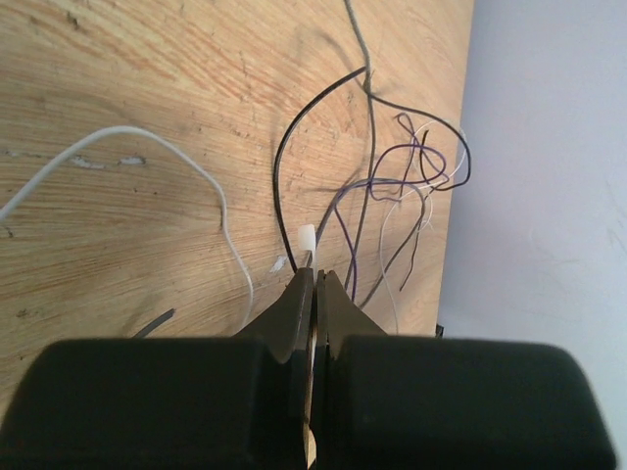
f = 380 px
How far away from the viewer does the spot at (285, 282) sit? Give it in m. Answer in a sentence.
From the lens, the spot at (285, 282) is about 0.226 m away.

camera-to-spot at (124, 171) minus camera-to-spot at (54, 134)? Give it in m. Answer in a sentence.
The additional distance from the camera to the spot at (124, 171), beyond the spot at (54, 134), is 0.020 m.

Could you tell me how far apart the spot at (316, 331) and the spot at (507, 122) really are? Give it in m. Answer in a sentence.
The spot at (316, 331) and the spot at (507, 122) sit about 0.685 m from each other.

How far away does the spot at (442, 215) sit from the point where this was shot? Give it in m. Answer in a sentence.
In this image, the depth of the spot at (442, 215) is roughly 0.611 m.

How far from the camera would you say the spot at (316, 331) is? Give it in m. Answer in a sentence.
Along the camera's viewing axis, the spot at (316, 331) is 0.087 m out.

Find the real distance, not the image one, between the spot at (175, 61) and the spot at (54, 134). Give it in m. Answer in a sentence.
The spot at (175, 61) and the spot at (54, 134) are 0.052 m apart.

